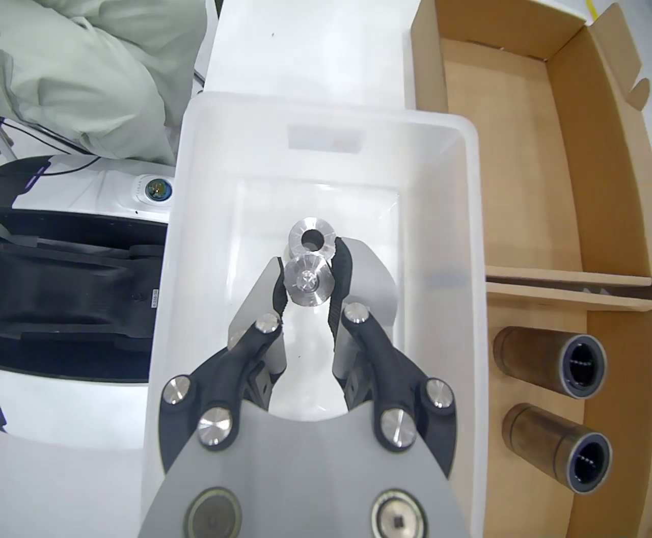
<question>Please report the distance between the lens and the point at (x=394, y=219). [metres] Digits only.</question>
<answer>0.253</answer>
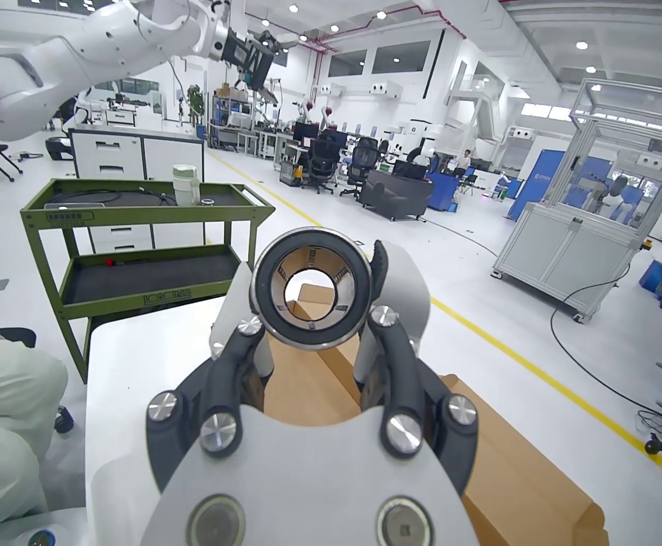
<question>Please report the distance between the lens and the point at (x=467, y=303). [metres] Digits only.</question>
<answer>2.085</answer>
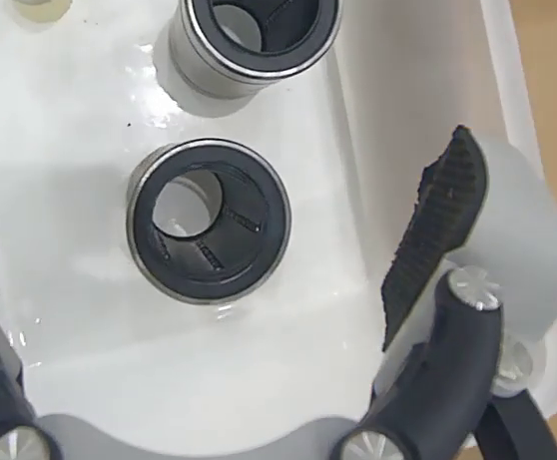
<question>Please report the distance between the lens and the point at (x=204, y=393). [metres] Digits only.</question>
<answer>0.233</answer>
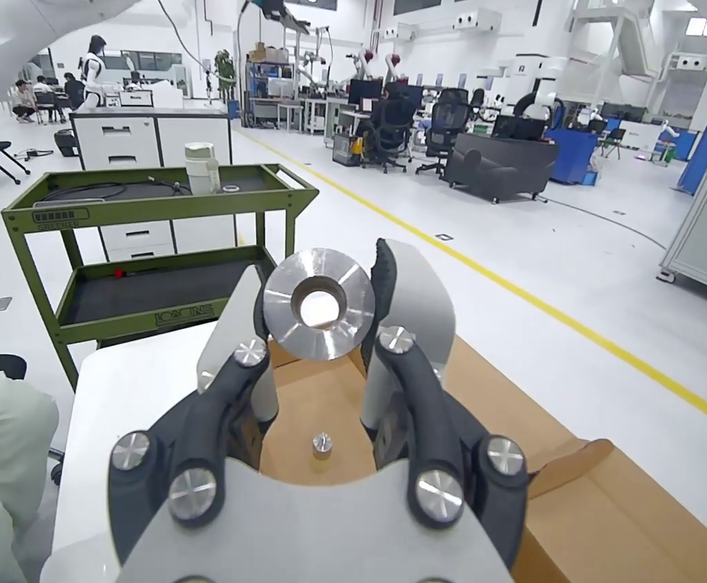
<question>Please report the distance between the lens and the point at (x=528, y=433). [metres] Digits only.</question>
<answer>0.505</answer>
